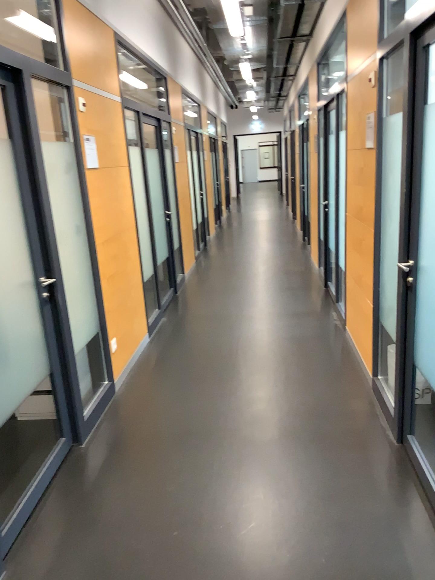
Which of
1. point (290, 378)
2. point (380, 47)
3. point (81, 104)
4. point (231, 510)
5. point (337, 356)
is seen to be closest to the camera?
point (231, 510)

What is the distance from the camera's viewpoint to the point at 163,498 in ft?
7.69

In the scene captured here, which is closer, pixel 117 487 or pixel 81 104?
pixel 117 487

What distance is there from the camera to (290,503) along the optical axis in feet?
7.38

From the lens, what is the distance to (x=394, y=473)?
239 centimetres

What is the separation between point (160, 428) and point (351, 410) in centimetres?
119

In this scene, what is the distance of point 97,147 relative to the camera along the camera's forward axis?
337 centimetres

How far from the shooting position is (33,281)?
2.48 m

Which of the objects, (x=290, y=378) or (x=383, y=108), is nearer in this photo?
(x=383, y=108)

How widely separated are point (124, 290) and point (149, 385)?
2.53 feet

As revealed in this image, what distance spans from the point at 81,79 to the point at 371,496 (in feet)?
9.57

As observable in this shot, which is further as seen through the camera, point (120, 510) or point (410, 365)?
point (410, 365)

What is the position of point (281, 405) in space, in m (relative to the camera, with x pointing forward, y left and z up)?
(3.14, -0.42, -0.79)

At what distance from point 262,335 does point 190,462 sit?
6.39 ft

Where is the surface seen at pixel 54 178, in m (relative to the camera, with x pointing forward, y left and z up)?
(2.78, 0.94, 0.60)

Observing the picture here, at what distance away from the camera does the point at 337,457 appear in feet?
8.38

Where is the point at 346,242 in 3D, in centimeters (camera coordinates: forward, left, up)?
(356, -96, 30)

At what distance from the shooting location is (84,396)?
295 cm

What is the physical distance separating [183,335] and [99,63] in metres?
2.41

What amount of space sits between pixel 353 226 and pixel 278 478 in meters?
1.86

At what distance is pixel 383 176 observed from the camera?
2383 millimetres

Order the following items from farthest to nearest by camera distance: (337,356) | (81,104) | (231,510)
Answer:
(337,356) → (81,104) → (231,510)

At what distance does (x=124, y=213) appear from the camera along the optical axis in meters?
3.98
